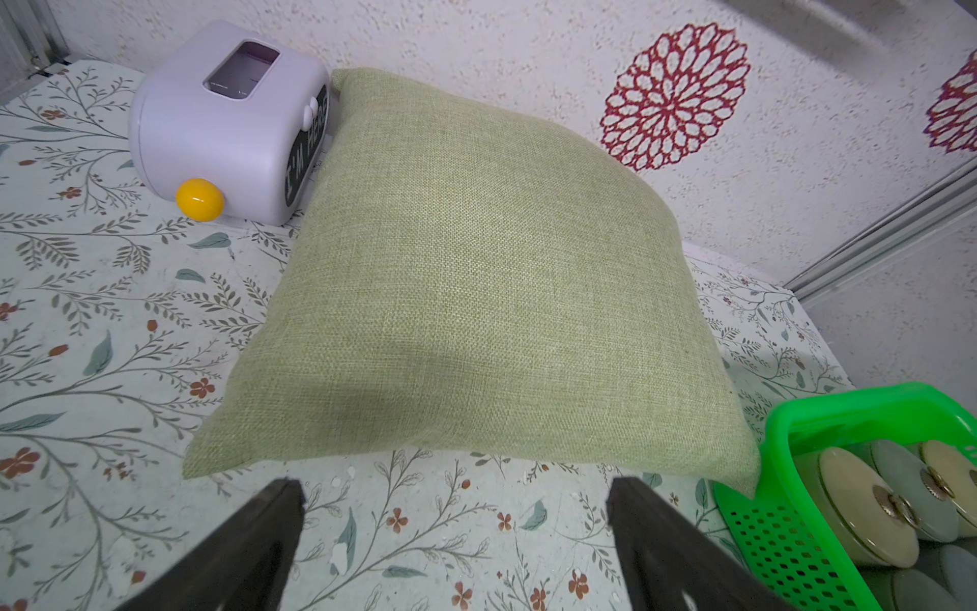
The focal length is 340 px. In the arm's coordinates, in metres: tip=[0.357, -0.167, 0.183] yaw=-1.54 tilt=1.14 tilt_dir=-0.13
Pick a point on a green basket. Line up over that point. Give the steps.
Green basket: pixel (795, 556)
Spot straight below the gripper: (378, 544)
Offset right in the image ≈ 0.299 m
Offset up in the image ≈ -0.007 m
Image right, in the arm's axes = (cos(yaw), sin(yaw)) = (cos(-1.54), sin(-1.54)) = (0.031, -1.000)
Image up, in the arm's axes = (-sin(yaw), cos(yaw)) = (1.000, 0.031)
Move = offset right × image right + offset up × image up = 0.299 × (0.031, -1.000) + (-0.007) × (1.000, 0.031) = (0.002, -0.299) m
New position = tip + move = (0.357, -0.167) + (0.002, -0.299) = (0.359, -0.466) m
Length of the move = √(0.002² + (-0.299)²) = 0.299 m
Already lined up (within 0.02 m)? 0.299 ≥ 0.02, so no
